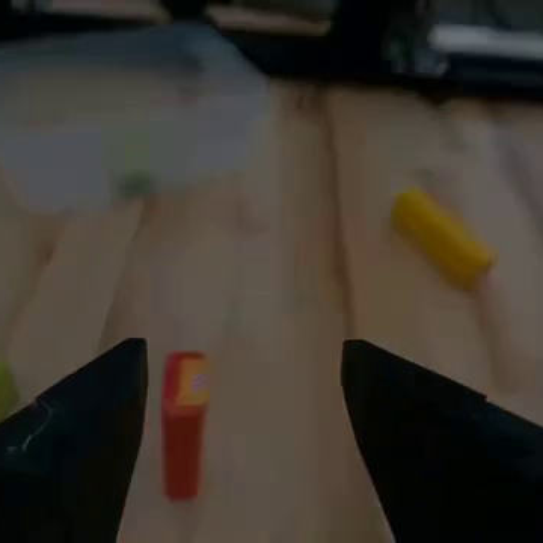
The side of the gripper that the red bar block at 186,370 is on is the left.
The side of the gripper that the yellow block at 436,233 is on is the right.
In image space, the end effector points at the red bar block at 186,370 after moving down.
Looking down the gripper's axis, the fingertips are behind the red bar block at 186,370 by 46 millimetres.
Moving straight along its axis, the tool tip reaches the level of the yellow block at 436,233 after 201 millimetres.
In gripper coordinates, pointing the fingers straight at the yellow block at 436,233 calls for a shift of 137 millimetres to the right and 29 millimetres down.
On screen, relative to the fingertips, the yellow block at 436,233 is higher.
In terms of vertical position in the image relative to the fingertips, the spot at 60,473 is further down.
